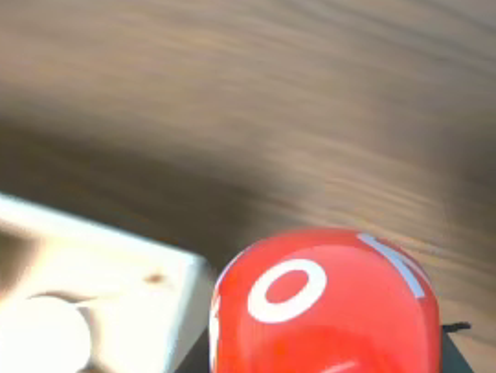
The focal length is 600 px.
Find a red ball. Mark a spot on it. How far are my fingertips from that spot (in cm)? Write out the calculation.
Where the fingertips would meet: pixel (318, 372), depth ≈ 9.5 cm
Red ball: pixel (322, 300), depth ≈ 7.2 cm
Ahead = object depth - fingertip depth = 7.2 - 9.5 = -2.3 cm
Right of the fingertips ≈ 0.1 cm
Down from the fingertips ≈ -1.7 cm
Straight-line distance = √(ahead² + right² + down²) = √((-2.3)² + 0.1² + (-1.7)²) = 2.9 cm
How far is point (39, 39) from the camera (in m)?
0.346
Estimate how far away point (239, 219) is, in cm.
31.7
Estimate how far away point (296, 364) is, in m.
0.066
